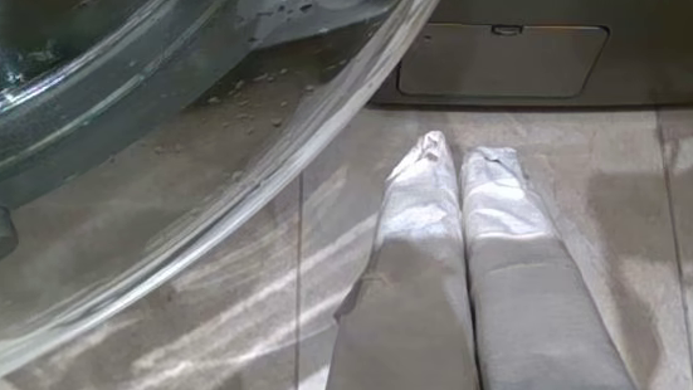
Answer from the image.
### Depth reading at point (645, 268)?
The depth is 70.9 cm.

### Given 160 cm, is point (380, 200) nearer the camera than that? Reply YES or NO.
YES

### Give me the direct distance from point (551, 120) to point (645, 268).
I'd say 16.4 cm.

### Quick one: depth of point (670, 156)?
Point (670, 156) sits about 75.1 cm away.

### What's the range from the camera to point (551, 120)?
It's about 76.7 cm away.

